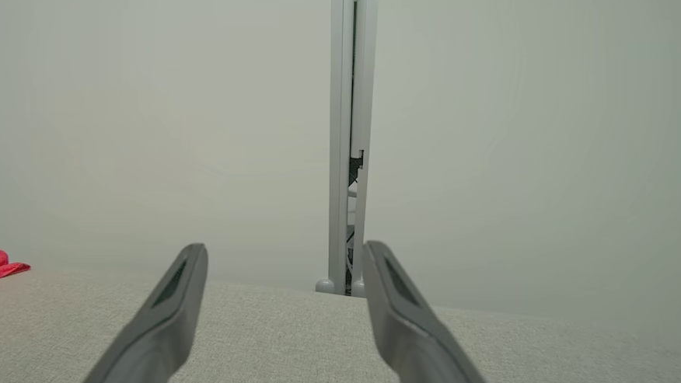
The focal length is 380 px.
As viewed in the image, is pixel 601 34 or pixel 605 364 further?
pixel 601 34

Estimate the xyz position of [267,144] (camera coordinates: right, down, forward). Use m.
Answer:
(-0.139, -0.089, 0.712)

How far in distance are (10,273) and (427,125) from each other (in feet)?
2.289

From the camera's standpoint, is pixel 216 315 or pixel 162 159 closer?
pixel 216 315

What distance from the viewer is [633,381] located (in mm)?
358

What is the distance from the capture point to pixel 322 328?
1.305 ft

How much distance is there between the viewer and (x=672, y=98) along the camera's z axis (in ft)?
2.088

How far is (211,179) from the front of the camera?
2.418 ft

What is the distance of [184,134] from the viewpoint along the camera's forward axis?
0.719m

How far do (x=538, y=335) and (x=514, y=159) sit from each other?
33.8 cm

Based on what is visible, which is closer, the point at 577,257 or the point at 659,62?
the point at 659,62

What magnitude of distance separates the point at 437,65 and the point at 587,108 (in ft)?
0.769

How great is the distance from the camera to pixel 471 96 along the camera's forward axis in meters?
0.667

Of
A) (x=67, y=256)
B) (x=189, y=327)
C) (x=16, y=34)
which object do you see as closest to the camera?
(x=189, y=327)

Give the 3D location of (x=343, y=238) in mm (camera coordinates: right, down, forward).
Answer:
(4, 91, 754)

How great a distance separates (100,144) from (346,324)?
2.124 feet

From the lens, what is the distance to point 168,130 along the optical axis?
72.0 centimetres

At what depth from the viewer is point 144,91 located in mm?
704

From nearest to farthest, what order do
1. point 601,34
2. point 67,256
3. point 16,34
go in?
1. point 601,34
2. point 16,34
3. point 67,256

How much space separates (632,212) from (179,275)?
2.566 feet

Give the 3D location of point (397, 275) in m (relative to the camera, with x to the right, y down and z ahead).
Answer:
(0.013, 0.020, 0.094)

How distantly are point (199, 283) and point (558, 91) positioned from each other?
0.692 meters

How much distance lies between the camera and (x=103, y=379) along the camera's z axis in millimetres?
57
